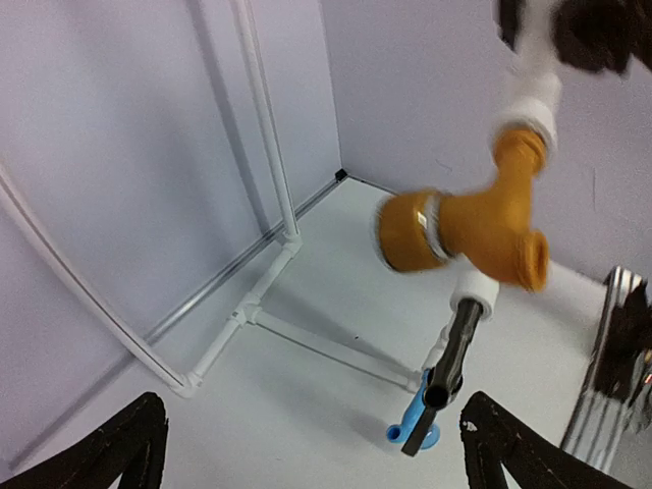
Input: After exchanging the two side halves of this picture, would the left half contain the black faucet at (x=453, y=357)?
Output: Yes.
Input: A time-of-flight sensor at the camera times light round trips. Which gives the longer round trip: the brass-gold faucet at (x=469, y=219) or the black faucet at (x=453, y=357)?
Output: The black faucet.
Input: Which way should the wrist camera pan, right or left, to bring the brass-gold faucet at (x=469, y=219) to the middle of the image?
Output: Right.
